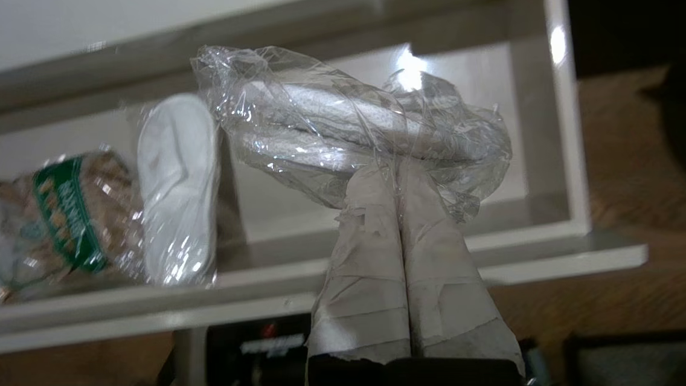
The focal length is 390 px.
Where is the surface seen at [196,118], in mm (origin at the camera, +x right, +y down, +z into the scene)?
(-201, -103, 542)

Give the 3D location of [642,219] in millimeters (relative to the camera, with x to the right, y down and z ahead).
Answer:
(719, 64, 887)

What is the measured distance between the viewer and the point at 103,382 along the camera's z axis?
112.8 cm

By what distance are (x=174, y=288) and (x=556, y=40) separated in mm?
487

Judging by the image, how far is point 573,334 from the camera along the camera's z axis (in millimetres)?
940

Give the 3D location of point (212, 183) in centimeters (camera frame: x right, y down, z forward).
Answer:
(-16.9, -1.2, 51.0)

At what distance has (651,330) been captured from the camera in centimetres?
91.3

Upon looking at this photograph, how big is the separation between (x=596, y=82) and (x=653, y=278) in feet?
1.62

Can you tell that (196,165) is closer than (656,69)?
Yes

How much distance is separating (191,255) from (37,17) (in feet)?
0.90

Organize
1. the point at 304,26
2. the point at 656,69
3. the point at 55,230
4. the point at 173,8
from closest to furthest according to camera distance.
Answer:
1. the point at 173,8
2. the point at 304,26
3. the point at 55,230
4. the point at 656,69

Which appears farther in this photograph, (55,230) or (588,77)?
(588,77)

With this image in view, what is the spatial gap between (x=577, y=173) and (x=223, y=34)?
0.39 metres

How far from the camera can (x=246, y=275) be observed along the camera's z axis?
44.9 centimetres

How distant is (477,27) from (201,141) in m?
0.40

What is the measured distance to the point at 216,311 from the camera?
415 mm

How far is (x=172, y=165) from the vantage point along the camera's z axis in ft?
1.67

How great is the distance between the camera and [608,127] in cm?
87.4

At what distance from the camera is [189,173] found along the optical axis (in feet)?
1.66

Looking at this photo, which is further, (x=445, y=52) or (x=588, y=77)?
(x=588, y=77)

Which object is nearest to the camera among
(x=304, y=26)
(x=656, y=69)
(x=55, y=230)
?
(x=304, y=26)

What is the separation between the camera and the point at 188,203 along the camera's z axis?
49.0cm

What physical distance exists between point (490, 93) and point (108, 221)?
1.867 ft
